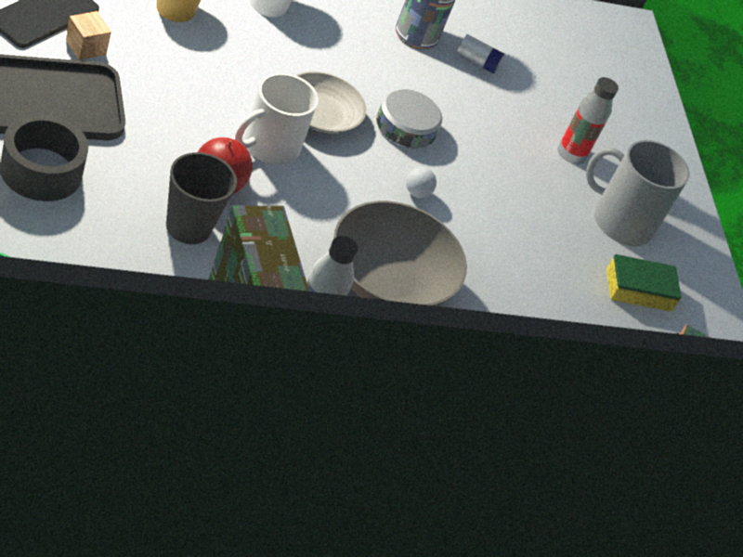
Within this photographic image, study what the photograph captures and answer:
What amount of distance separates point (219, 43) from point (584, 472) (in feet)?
3.155

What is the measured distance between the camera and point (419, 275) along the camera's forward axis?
195.4cm

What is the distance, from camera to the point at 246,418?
130.3 centimetres

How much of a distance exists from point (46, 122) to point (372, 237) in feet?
1.371

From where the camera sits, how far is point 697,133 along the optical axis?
12.134 feet

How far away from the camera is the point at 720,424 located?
1.376m

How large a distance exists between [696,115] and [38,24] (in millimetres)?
2074

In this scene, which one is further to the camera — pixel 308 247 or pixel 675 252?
pixel 675 252

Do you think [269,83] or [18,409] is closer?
[18,409]

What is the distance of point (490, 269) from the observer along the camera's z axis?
2004 mm

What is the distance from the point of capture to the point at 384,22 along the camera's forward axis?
2273 millimetres

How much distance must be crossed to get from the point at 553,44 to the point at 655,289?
0.500m

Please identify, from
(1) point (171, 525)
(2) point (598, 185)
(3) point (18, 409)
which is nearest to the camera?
(3) point (18, 409)

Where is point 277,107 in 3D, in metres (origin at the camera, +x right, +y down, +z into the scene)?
(-0.121, -0.221, 2.041)

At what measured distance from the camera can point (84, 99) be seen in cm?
199.1

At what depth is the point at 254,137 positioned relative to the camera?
199.9 cm

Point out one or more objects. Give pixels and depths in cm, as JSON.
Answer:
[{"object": "mug", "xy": [635, 197], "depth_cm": 205.0}, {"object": "battery", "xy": [480, 53], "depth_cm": 224.5}]

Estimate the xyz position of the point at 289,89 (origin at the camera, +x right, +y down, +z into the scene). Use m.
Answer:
(-0.105, -0.241, 2.018)
